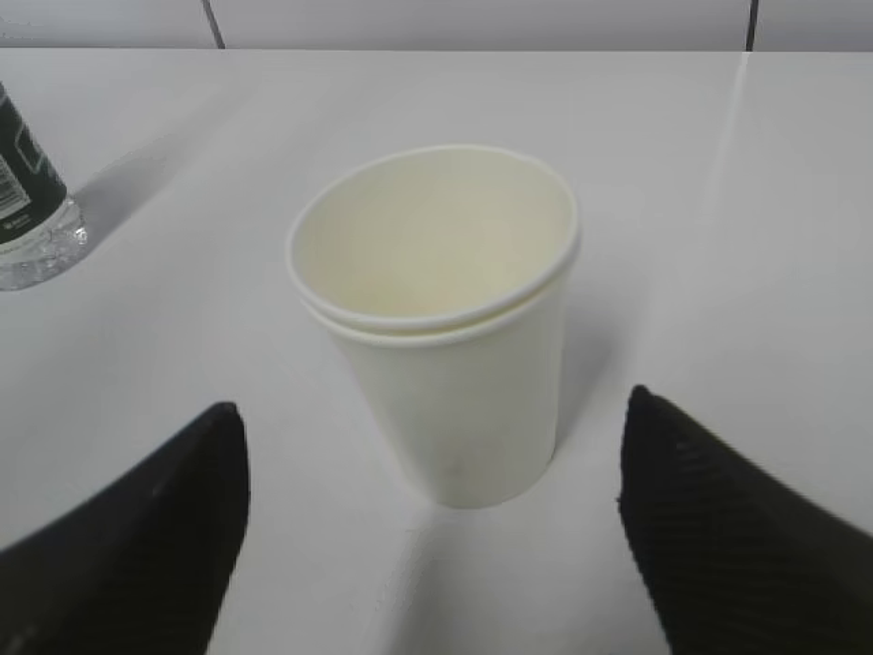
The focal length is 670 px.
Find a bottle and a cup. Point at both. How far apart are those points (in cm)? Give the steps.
Bottle: at (44, 232), depth ≈ 33.0 cm
Cup: at (431, 258), depth ≈ 20.0 cm
Gap in the image plane ≈ 19.2 cm
Depth gap = 33.0 - 20.0 = 13.0 cm
Straight-line distance = √(gap in the image plane² + depth gap²) = √(19.2² + 13.0²) = 23.2 cm
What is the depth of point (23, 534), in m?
0.227
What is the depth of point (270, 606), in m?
0.192
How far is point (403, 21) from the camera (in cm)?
48.8
